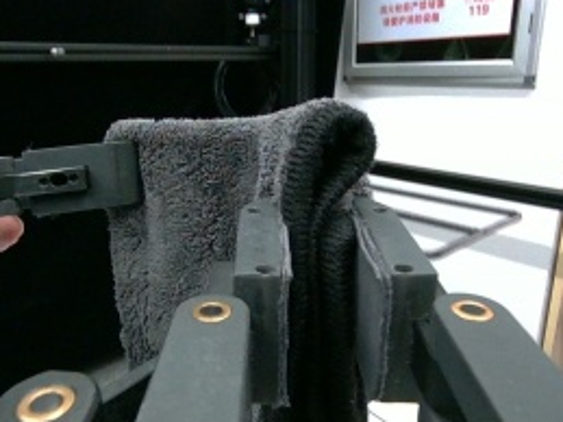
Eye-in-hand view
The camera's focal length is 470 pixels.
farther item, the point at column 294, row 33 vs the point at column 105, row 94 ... The point at column 294, row 33
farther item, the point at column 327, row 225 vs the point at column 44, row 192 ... The point at column 44, row 192
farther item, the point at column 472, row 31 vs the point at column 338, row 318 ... The point at column 472, row 31
